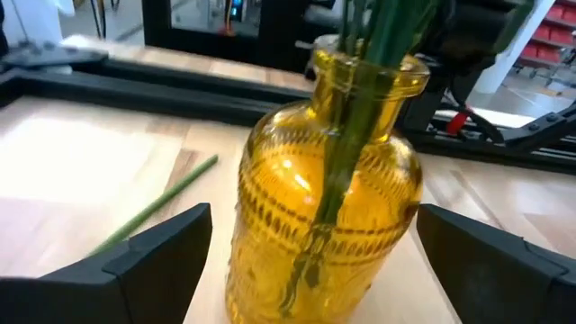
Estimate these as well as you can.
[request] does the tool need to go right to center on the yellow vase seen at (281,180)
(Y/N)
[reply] N
